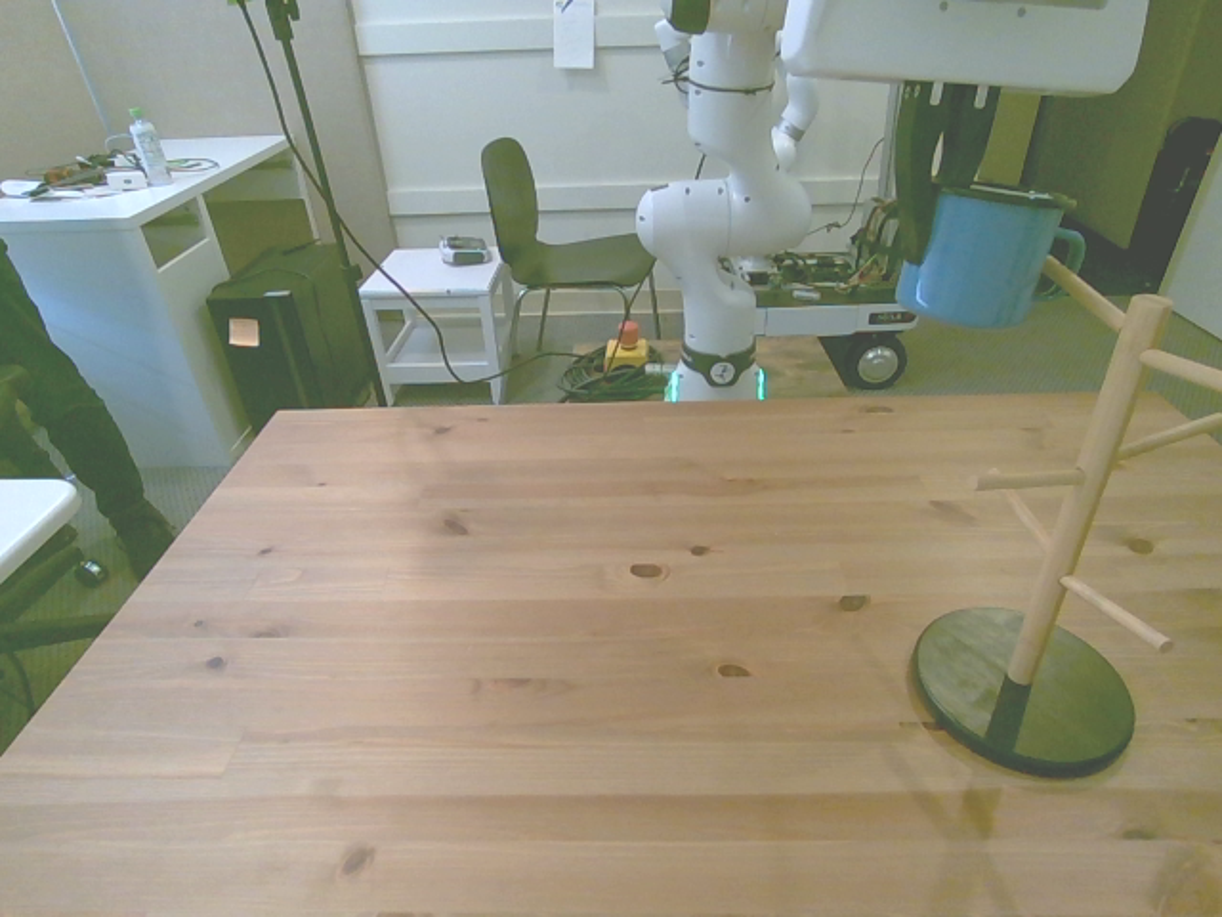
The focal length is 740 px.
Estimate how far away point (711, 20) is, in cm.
80.7
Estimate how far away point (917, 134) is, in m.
0.43
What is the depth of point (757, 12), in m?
0.80
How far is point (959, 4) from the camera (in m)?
0.40
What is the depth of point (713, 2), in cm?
78.6
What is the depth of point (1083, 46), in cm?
41.3
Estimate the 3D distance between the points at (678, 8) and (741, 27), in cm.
7.8
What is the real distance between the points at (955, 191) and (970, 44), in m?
0.08
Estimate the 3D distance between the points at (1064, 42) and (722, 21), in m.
0.49
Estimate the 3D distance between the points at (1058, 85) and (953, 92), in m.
0.06
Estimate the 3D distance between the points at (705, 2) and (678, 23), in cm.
4.2
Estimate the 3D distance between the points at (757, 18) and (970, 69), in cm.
47.7
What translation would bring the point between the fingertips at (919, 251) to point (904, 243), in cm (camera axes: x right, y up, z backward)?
-1.0, 0.5, 0.0
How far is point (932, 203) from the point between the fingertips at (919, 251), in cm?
3.1
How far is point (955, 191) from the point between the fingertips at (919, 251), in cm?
3.9
